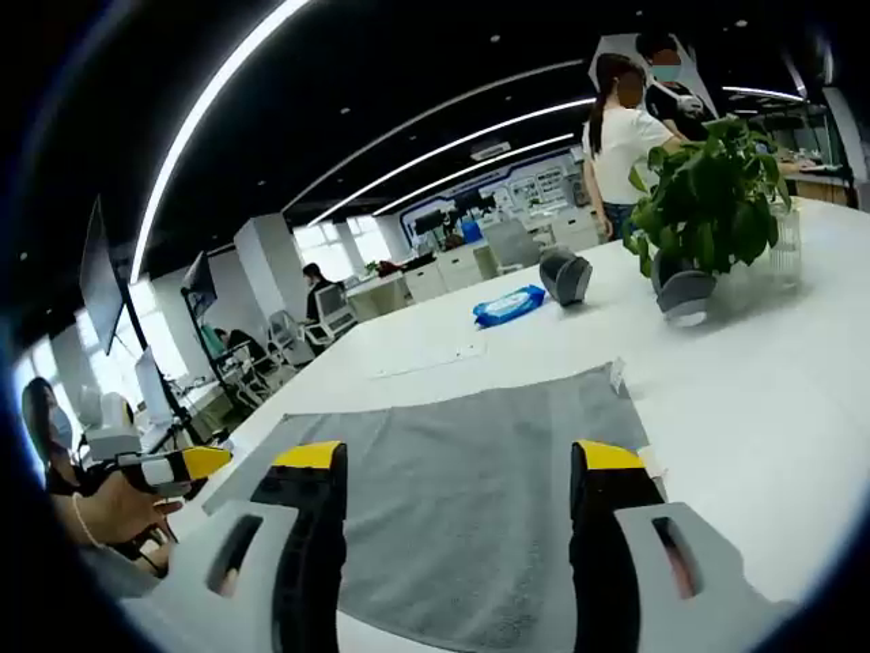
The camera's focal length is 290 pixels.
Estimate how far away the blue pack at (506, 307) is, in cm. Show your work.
Actual size ≈ 17.7 cm
Opposite edges: (476, 319), (545, 293)
Size in pixels = √((545 - 476)² + (319 - 293)²) = 74 px
Distance from the camera = focal length · actual size / size in pixels = 290 · 17.7 / 74 = 69.4 cm
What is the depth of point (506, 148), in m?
5.202
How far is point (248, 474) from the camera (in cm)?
40.3
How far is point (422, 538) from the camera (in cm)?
21.7
